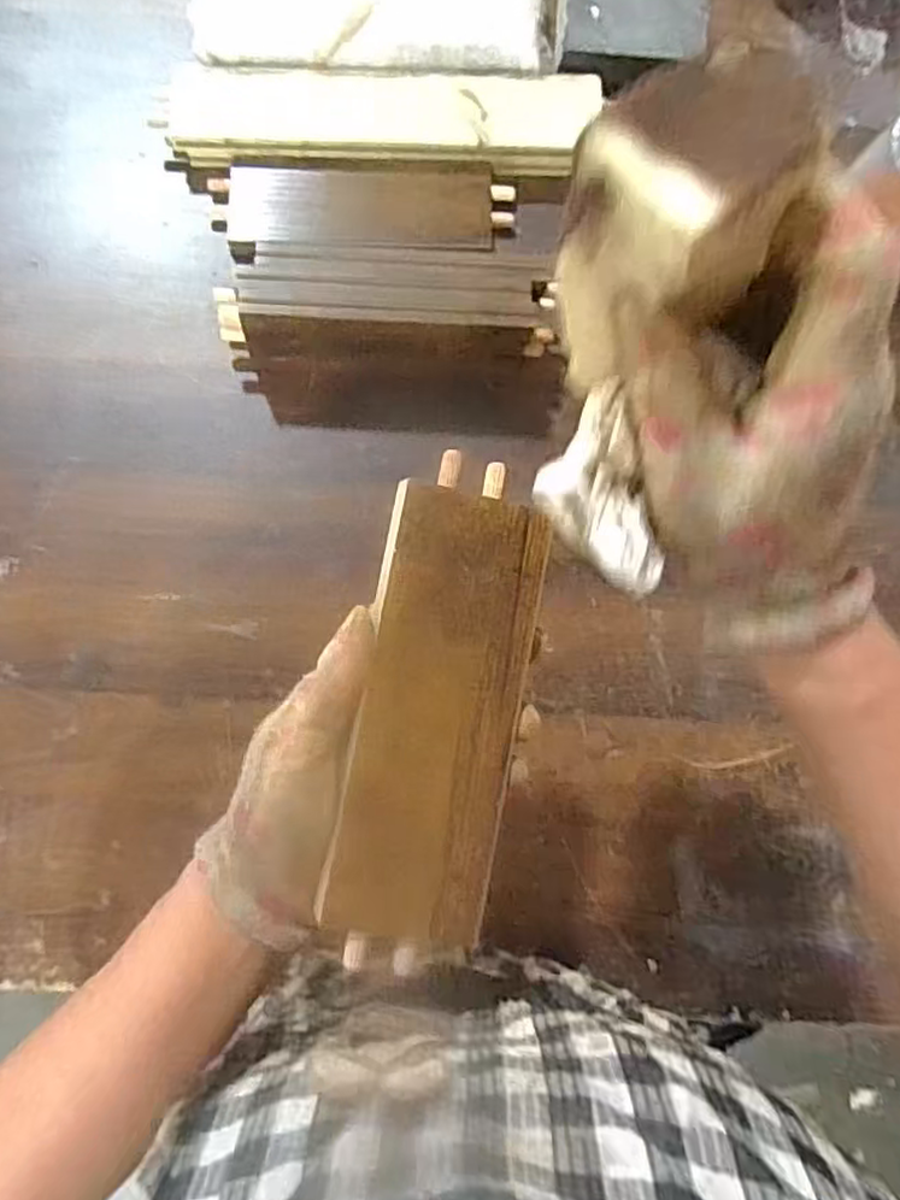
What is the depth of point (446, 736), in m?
0.30
